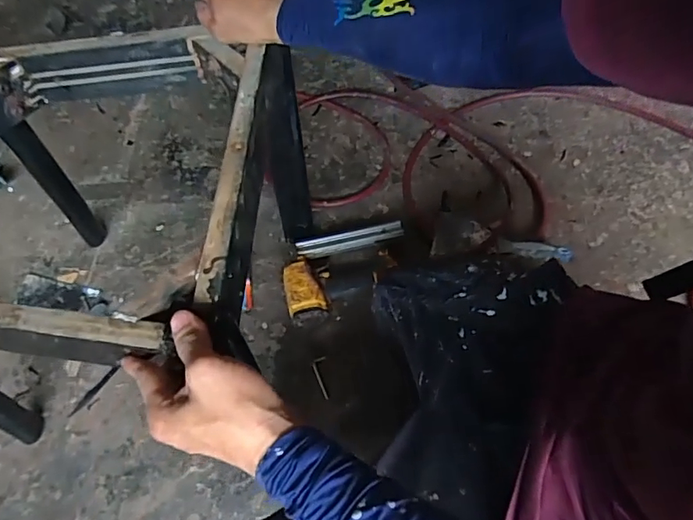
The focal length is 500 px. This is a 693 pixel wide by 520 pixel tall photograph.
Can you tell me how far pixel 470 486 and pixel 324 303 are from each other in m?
0.410

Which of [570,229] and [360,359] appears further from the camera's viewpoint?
[570,229]

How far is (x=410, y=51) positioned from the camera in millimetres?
440

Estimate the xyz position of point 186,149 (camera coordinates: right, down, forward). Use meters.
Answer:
(-0.335, -0.231, 1.056)

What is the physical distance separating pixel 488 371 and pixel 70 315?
391 millimetres

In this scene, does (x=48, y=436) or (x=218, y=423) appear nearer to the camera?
(x=218, y=423)

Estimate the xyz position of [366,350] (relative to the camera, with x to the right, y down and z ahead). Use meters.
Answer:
(0.032, 0.145, 0.809)

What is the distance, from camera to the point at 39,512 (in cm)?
70.3

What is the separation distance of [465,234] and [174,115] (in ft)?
2.248

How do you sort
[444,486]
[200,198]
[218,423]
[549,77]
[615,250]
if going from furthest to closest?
[200,198], [615,250], [444,486], [549,77], [218,423]

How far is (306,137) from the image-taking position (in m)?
1.072

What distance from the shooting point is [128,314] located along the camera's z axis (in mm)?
398

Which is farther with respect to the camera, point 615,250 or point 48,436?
point 615,250

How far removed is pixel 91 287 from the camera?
0.894m

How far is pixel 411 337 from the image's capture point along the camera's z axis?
1.990 feet

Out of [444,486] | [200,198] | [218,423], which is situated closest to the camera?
[218,423]

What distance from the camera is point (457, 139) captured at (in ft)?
3.410

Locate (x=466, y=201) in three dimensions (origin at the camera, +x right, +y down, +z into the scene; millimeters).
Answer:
(229, -111, 971)

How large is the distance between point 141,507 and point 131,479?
43 mm

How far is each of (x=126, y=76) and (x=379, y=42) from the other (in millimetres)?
340

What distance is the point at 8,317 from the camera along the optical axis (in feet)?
1.316

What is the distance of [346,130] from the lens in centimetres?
106.8

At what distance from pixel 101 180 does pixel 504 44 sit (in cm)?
91.0
